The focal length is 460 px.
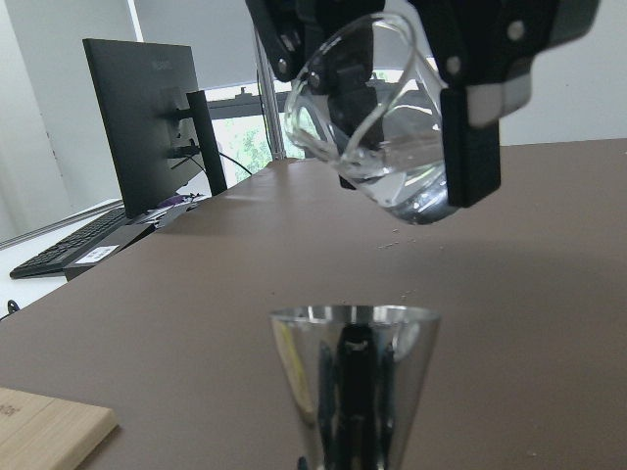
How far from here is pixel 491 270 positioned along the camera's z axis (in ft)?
1.761

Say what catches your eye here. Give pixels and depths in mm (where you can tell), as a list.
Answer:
- clear glass cup (377,128)
- jigger (353,376): 108 mm

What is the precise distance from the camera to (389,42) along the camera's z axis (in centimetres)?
14.7

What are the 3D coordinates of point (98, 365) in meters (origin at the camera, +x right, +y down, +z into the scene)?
(-0.220, 0.131, 0.464)

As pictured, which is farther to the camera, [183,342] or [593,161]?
[593,161]

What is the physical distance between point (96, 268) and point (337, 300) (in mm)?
429

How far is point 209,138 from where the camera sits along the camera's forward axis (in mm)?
1064

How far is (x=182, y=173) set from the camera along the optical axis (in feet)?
3.583

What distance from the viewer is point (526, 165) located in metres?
0.934

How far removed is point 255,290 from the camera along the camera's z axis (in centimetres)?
57.7

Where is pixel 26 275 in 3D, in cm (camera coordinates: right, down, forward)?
(-63.5, 8.4, 100.6)

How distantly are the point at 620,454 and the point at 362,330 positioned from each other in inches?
11.06

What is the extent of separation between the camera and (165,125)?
1009 mm

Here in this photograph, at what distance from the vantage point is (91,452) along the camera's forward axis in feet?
1.152

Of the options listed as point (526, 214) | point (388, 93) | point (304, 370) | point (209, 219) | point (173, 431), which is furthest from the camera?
point (209, 219)

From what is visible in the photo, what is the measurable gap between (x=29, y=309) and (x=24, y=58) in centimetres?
182.4

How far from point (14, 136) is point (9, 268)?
1339mm

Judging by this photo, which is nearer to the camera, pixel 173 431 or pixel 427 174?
pixel 427 174
